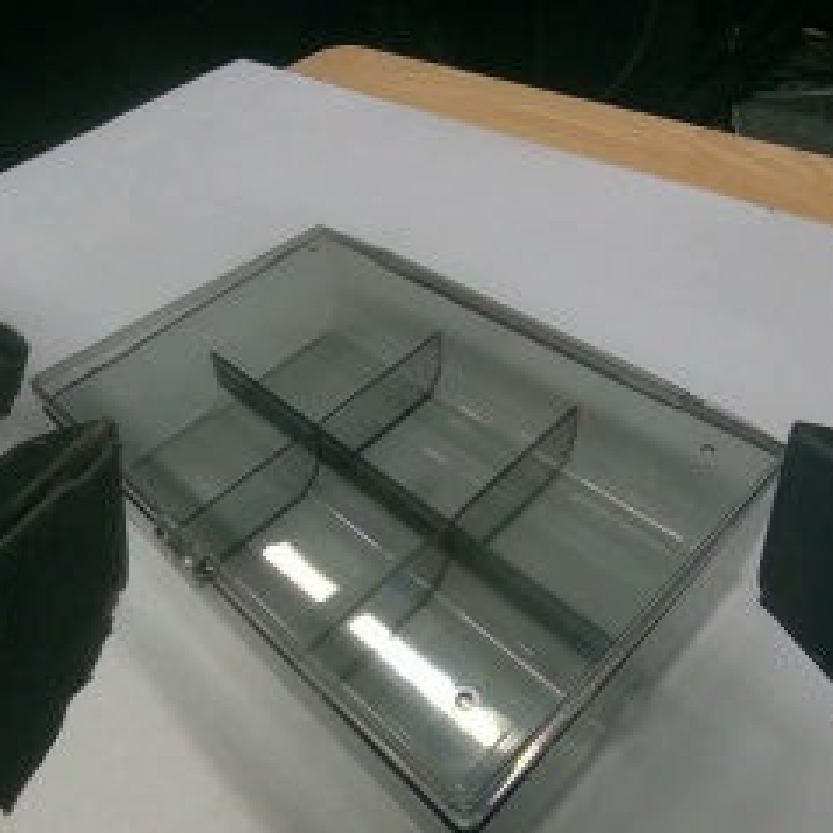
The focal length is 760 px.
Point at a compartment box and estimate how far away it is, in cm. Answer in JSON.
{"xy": [442, 614], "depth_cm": 21.9}
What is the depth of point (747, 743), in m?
0.186
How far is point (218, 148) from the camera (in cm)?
46.3
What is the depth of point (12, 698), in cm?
6.6
